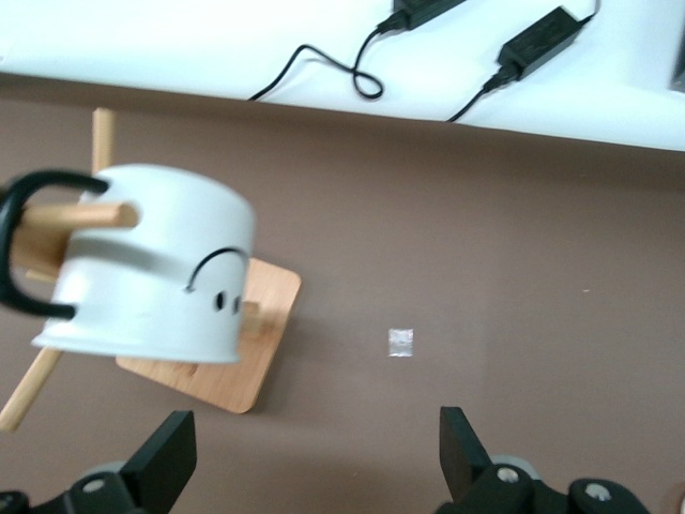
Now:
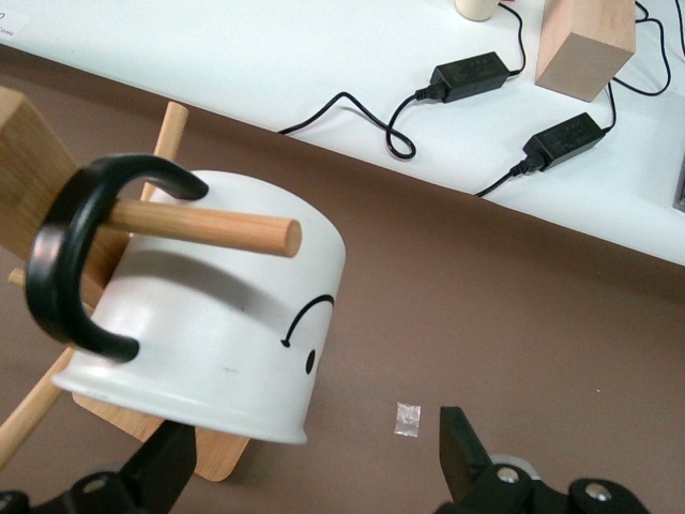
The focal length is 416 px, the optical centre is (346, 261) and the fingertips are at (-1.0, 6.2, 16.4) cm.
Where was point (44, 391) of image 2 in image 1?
[47, 352]
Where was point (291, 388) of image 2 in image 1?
[201, 323]
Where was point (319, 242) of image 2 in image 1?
[209, 207]
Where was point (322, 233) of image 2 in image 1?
[212, 200]
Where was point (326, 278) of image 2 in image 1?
[224, 234]
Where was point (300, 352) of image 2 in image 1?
[205, 295]
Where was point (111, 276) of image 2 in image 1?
[62, 261]
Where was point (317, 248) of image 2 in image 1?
[208, 212]
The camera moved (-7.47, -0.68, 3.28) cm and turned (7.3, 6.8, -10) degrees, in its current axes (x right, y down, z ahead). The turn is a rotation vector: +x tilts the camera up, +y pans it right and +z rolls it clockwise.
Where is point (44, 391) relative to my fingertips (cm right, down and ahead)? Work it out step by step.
In image 1: (47, 352)
Lens distortion: small
With the camera's turn undone = (47, 352) rotated by (-7.3, -6.8, 10) degrees = (-65, 356)
Shift in x = -65 − 44 = -109 px
Pixels from centre = -65 − 346 = -411 px
Depth = (focal length × move right − pixels from centre × move ahead) / shift = (416 × (-7.47) − (-411) × 3.28) / (-109) = (-3107.52 − (-1348.08)) / (-109) = -1759.44 / (-109) = 16.1 cm
Right of the camera = (x − centre x) × depth / focal length = (44 − 346) × 16.1 / 416 = -11.7 cm
Down from the camera = (y − centre y) × depth / focal length = (391 − 261) × 16.1 / 416 = 5.0 cm
From the fingertips = (right, down, depth) − fingertips = (-11.7, 5.0, 16.1) − (-1.0, 6.2, 16.4) = (-10.7, -1.2, -0.3) cm
Would closing now pinch that exact spot? no
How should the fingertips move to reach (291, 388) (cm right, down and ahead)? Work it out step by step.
In image 1: (201, 323)
Lens distortion: small
With the camera's turn undone = (201, 323) rotated by (-7.3, -6.8, 10) degrees = (124, 350)
Shift in x = 124 − 291 = -167 px
Pixels from centre = 124 − 346 = -222 px
Depth = (focal length × move right − pixels from centre × move ahead) / shift = (416 × (-7.47) − (-222) × 3.28) / (-167) = (-3107.52 − (-728.16)) / (-167) = -2379.36 / (-167) = 14.2 cm
Right of the camera = (x − centre x) × depth / focal length = (291 − 346) × 14.2 / 416 = -1.9 cm
Down from the camera = (y − centre y) × depth / focal length = (388 − 261) × 14.2 / 416 = 4.3 cm
From the fingertips = (right, down, depth) − fingertips = (-1.9, 4.3, 14.2) − (-1.0, 6.2, 16.4) = (-0.9, -1.9, -2.2) cm
Would closing now pinch that exact spot? no
